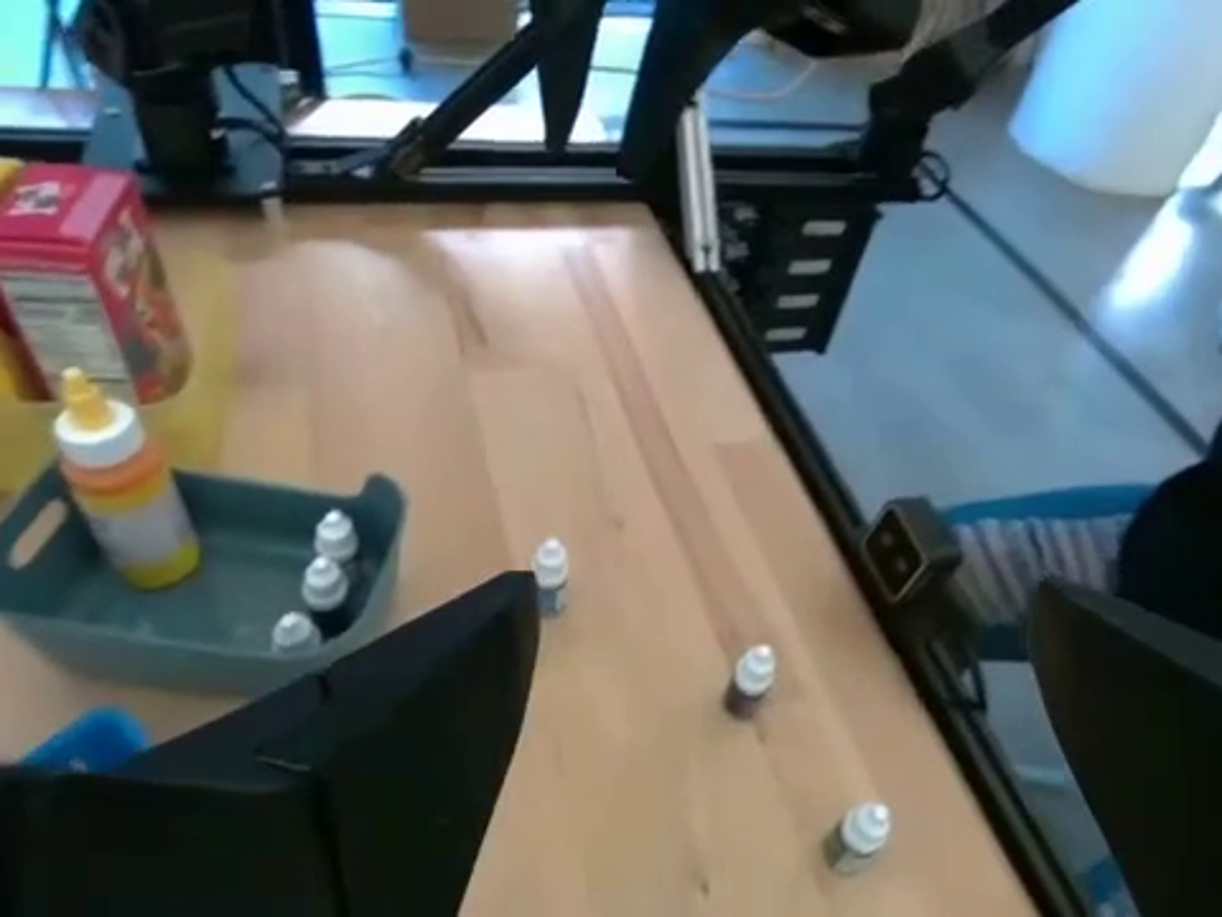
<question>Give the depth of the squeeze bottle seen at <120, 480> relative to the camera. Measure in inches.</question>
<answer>13.4in</answer>
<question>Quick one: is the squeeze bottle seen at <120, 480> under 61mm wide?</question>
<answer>yes</answer>
